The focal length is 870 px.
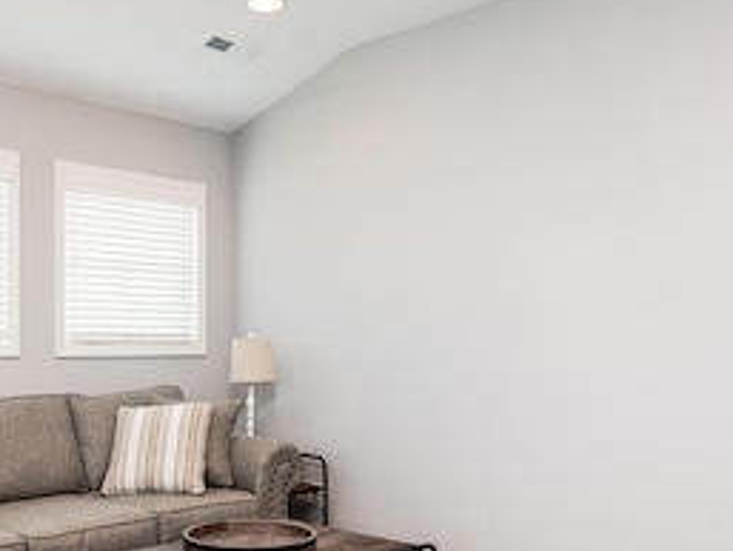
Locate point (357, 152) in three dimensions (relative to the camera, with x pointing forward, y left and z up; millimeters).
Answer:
(4598, 69, 612)

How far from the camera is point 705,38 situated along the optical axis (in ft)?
11.7

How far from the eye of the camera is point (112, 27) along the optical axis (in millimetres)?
3960

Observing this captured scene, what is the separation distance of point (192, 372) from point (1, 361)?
1188 millimetres

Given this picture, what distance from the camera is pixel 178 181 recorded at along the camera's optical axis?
4946 mm

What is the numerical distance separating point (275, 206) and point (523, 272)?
1.64 meters

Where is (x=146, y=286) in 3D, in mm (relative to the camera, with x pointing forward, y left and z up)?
(4757, 1232, -68)

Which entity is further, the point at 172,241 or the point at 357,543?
the point at 172,241

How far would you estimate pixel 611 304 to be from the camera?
3704 millimetres

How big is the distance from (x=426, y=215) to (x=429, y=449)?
1119mm

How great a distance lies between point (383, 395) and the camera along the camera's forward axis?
173 inches

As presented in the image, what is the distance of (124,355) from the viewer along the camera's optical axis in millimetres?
4599

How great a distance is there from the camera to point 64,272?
4362mm

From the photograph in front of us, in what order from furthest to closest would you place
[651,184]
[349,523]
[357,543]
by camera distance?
1. [349,523]
2. [651,184]
3. [357,543]

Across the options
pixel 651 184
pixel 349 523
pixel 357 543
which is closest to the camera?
pixel 357 543

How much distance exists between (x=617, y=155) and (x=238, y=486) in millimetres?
2196

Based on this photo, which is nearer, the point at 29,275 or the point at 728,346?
the point at 728,346

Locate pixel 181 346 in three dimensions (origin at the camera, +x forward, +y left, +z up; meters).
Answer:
(4.91, 1.07, -0.41)

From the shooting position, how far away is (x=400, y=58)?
4.47m

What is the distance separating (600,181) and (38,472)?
2.70 meters

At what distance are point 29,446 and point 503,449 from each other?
6.98 ft

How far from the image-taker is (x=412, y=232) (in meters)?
4.35
